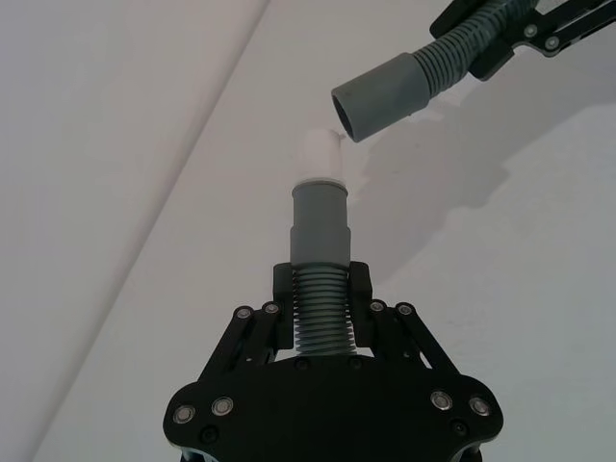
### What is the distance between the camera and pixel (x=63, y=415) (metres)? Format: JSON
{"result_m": 0.260}

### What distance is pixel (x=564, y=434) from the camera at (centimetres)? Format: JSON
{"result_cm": 17.9}

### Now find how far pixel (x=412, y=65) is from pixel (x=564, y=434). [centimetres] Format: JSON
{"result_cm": 18.3}

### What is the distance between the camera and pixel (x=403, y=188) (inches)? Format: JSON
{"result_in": 10.1}

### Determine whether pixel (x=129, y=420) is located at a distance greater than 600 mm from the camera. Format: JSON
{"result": false}

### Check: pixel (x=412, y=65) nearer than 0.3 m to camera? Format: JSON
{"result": true}

